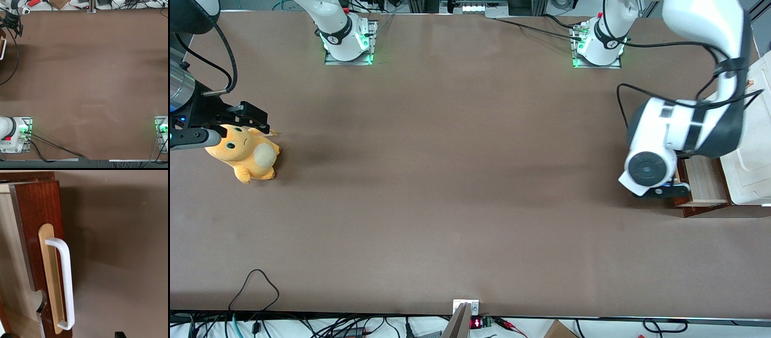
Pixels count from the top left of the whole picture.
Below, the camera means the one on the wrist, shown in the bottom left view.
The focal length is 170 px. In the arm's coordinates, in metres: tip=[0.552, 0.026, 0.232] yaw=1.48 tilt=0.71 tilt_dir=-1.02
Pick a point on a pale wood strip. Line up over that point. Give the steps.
Pale wood strip: at (49, 278)
Going straight down, the gripper lands at: (138, 243)
Gap right in the picture ~ -0.086 m
Gap up in the picture ~ -0.019 m
Picture right, in the arm's axes = (cos(yaw), sin(yaw)) = (cos(1.48), sin(1.48)) = (0.091, 0.996)
Picture up, in the arm's axes = (-sin(yaw), cos(yaw)) = (-0.996, 0.091)
Move = gap right * picture right + gap up * picture up = -0.086 * (0.091, 0.996) + (-0.019) * (-0.996, 0.091) = (0.011, -0.087) m
Goal = tip + move = (0.552, 0.026) + (0.011, -0.087) = (0.563, -0.061) m
Length of the move = sqrt(0.011**2 + (-0.087)**2) = 0.088 m
Lined up to begin with (within 0.02 m)? 0.088 >= 0.02, so no
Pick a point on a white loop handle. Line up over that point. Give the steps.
White loop handle: at (67, 284)
Going straight down, the gripper lands at: (138, 243)
Gap right in the picture ~ -0.059 m
Gap up in the picture ~ -0.027 m
Picture right, in the arm's axes = (cos(yaw), sin(yaw)) = (cos(1.48), sin(1.48)) = (0.091, 0.996)
Picture up, in the arm's axes = (-sin(yaw), cos(yaw)) = (-0.996, 0.091)
Move = gap right * picture right + gap up * picture up = -0.059 * (0.091, 0.996) + (-0.027) * (-0.996, 0.091) = (0.022, -0.061) m
Goal = tip + move = (0.552, 0.026) + (0.022, -0.061) = (0.574, -0.035) m
Length of the move = sqrt(0.022**2 + (-0.061)**2) = 0.065 m
Lined up to begin with (within 0.02 m)? 0.065 >= 0.02, so no
